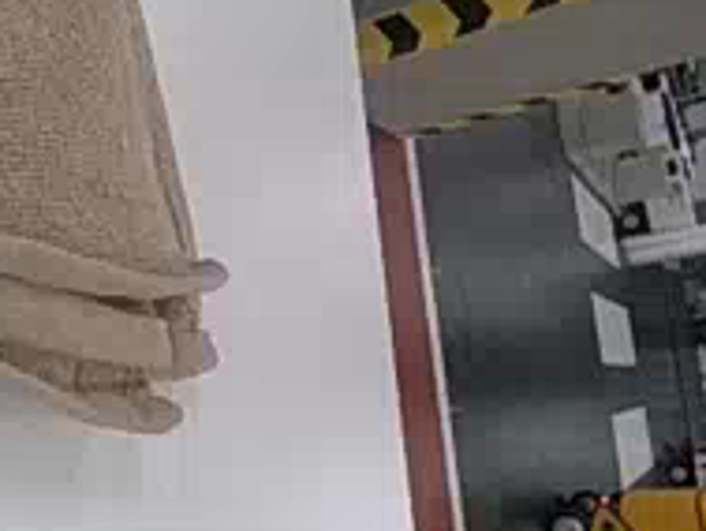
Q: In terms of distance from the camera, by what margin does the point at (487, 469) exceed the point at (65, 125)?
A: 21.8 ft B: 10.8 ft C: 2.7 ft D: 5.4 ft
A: B: 10.8 ft
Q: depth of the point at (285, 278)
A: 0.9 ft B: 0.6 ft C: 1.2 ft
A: C: 1.2 ft
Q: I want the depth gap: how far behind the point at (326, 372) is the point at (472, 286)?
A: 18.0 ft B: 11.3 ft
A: B: 11.3 ft
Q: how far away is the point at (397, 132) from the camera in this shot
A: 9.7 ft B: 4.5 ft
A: A: 9.7 ft
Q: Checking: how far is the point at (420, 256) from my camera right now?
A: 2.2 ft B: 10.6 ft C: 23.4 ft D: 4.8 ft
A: B: 10.6 ft
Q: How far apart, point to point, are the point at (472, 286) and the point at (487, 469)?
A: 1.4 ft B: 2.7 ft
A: B: 2.7 ft
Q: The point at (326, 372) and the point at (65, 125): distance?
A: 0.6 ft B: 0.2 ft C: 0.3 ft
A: A: 0.6 ft
